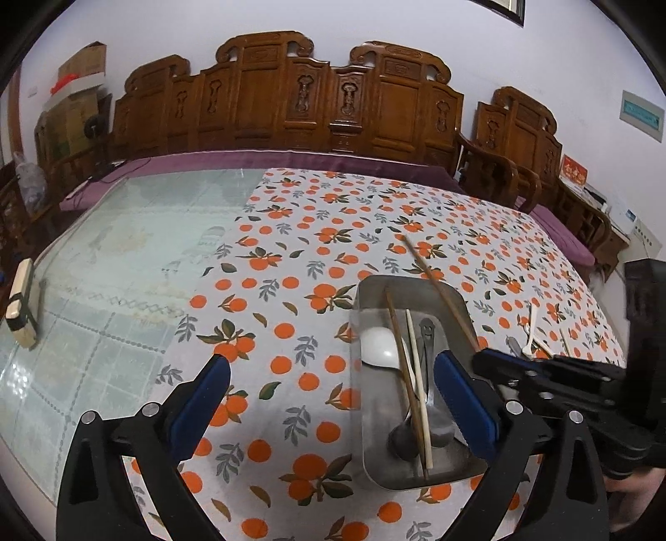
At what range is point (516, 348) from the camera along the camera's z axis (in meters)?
0.278

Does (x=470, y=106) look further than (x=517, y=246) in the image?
Yes

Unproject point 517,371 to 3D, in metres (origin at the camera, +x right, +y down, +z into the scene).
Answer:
(0.120, 0.058, 0.127)

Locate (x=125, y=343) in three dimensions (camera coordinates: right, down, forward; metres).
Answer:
(-0.253, 0.074, 0.232)

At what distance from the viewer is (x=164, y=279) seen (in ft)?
1.028

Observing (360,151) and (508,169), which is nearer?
(508,169)

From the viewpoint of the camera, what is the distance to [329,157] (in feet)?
3.473

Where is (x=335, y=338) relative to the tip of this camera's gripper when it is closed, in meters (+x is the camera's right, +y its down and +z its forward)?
(0.003, 0.026, 0.143)

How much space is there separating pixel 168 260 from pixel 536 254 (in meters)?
0.768

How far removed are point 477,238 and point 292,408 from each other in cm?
48.0

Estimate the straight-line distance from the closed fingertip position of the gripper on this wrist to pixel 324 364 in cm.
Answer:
12.9

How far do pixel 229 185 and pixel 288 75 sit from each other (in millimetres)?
905

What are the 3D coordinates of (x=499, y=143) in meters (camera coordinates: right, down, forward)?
(0.946, -0.789, 1.059)

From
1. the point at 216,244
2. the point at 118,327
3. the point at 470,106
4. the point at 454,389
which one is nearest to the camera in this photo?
the point at 454,389

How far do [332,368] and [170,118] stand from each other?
1.576 meters

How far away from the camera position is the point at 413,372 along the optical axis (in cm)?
24.1

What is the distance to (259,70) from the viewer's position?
3.021 ft

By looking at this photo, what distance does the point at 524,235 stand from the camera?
1.763 feet

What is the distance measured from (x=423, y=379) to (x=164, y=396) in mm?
264

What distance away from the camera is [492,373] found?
0.471ft

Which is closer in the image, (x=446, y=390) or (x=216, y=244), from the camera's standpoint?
(x=446, y=390)

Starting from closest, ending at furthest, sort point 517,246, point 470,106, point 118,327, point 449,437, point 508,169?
1. point 449,437
2. point 118,327
3. point 517,246
4. point 508,169
5. point 470,106

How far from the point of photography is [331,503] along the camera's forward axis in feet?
0.497

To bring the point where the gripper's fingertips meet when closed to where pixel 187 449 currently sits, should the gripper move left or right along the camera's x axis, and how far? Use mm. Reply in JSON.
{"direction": "left", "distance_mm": 49}

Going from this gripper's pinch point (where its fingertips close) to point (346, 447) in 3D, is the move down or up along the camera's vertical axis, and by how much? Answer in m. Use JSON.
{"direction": "down", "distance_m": 0.108}

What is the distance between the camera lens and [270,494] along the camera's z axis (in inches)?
5.97

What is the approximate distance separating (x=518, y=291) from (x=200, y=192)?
0.685 m
